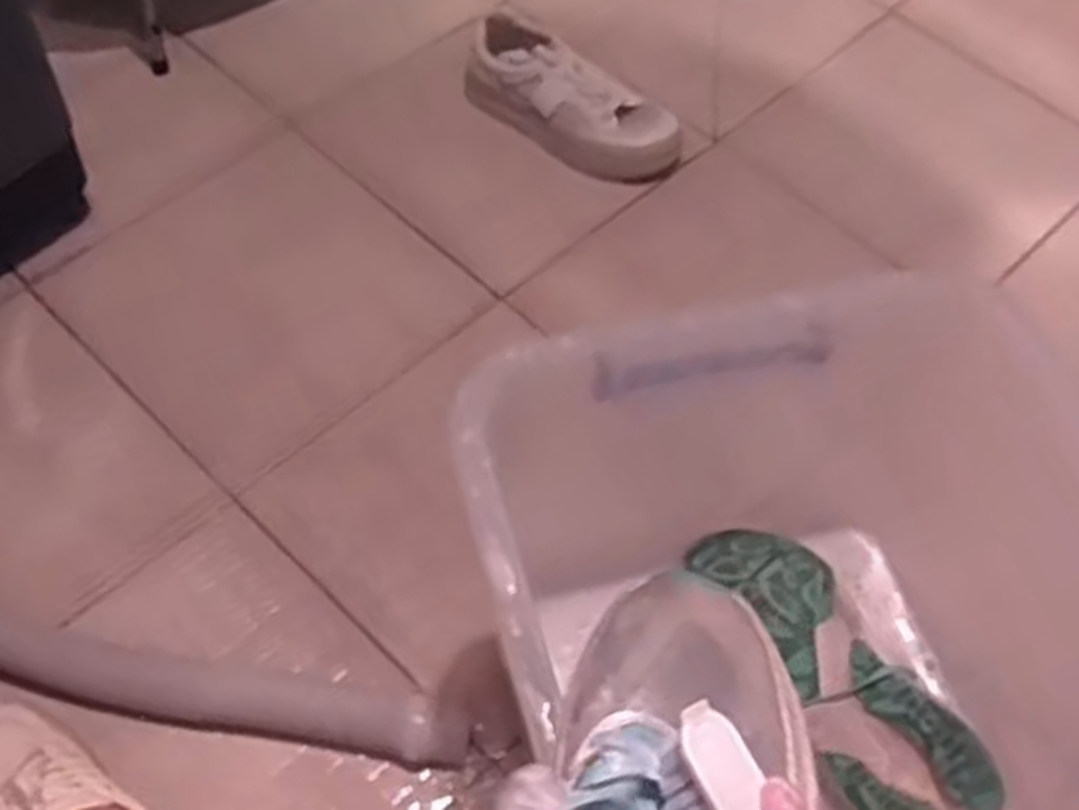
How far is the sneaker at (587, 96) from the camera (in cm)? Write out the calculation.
Edges: (472, 37), (675, 166)
Real size across the line of sight ≈ 23.2 cm
Apparent size = √((675 - 472)² + (166 - 37)²) = 241 px
Focal length ≈ 1190 px
Depth = focal length × real size / apparent size = 1190 × 23.2 / 241 = 114.6 cm
